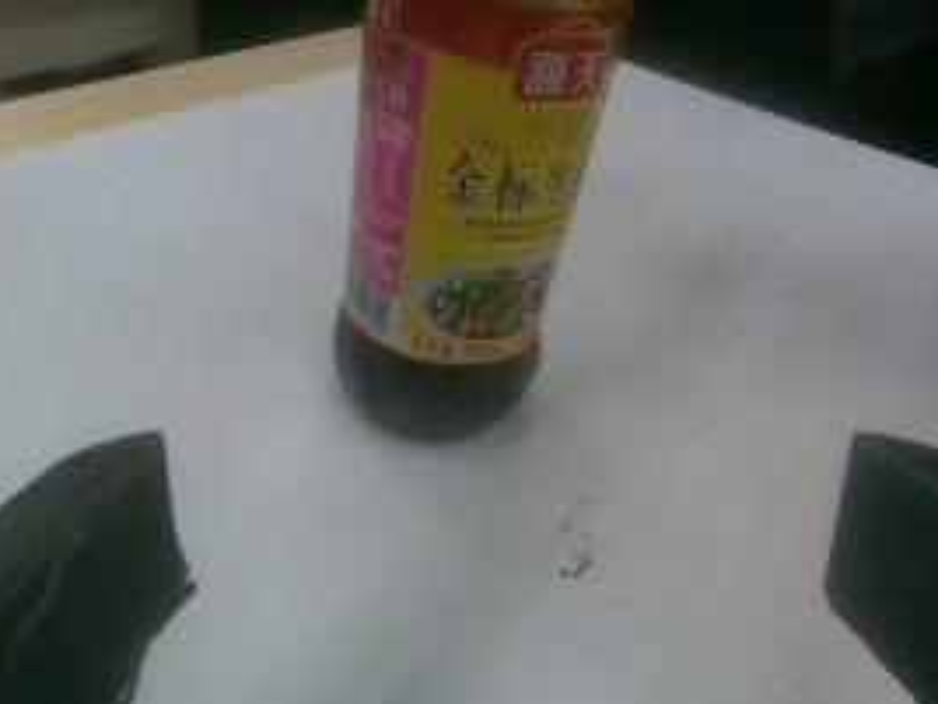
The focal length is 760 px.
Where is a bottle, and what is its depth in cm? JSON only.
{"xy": [463, 211], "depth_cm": 18.2}
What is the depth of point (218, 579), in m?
0.191
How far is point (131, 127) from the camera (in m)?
0.366
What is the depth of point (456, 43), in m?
0.157
